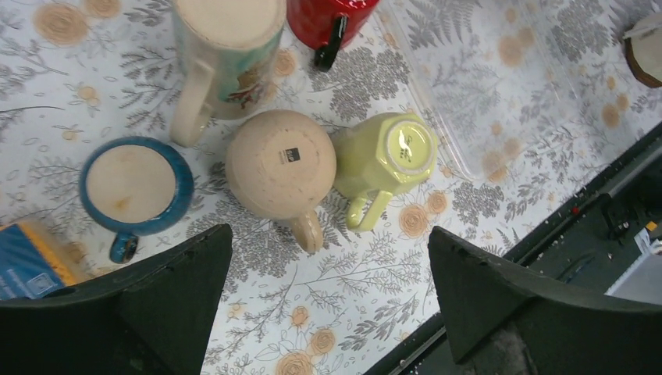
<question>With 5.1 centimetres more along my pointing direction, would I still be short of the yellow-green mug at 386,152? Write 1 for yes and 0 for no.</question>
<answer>1</answer>
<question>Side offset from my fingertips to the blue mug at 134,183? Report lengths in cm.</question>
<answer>Left 15.3 centimetres.</answer>
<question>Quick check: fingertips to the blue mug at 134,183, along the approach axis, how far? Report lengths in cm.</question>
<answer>9.0 centimetres.</answer>
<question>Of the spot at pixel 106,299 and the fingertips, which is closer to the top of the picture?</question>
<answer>The fingertips.</answer>
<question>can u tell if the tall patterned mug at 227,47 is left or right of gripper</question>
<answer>Left.</answer>
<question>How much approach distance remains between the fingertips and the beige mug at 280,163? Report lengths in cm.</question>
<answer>11.1 centimetres.</answer>
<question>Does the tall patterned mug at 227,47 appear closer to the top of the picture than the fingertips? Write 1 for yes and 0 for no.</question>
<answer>1.</answer>
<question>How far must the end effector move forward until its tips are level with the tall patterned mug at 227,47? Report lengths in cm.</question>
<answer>13.0 centimetres.</answer>
